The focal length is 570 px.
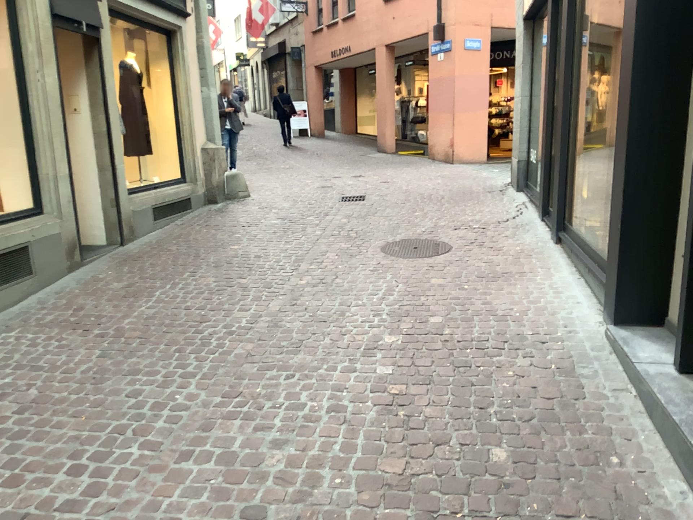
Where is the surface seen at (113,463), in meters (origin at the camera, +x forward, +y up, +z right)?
(2.55, -0.90, -1.01)

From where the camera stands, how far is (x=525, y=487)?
224cm

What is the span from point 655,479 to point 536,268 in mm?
2652

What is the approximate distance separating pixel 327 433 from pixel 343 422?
114mm

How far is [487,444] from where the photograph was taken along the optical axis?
252 cm

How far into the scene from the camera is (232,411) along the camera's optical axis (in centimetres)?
292

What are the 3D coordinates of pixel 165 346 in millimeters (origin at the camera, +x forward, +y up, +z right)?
(3723, -561, -1140)

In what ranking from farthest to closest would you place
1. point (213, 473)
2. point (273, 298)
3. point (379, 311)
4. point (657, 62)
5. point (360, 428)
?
point (273, 298) > point (379, 311) > point (657, 62) > point (360, 428) > point (213, 473)

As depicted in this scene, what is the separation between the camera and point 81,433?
2773 mm

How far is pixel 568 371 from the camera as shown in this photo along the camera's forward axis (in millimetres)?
3082

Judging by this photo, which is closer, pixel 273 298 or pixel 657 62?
pixel 657 62

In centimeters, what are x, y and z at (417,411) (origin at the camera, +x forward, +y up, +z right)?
(281, -74, 37)

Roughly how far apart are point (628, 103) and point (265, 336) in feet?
8.47

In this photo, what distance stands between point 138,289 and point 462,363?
2922 mm

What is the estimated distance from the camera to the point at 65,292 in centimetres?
494

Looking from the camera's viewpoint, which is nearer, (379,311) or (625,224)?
(625,224)

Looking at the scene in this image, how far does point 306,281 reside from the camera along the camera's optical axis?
192 inches

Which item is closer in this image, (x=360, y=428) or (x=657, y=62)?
(x=360, y=428)

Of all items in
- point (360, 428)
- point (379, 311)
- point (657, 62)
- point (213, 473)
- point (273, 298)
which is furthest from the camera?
point (273, 298)

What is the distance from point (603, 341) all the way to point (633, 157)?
1.07m

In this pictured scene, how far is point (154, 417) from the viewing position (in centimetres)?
290

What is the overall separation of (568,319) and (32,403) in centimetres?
320

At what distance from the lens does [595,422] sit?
2.62 m
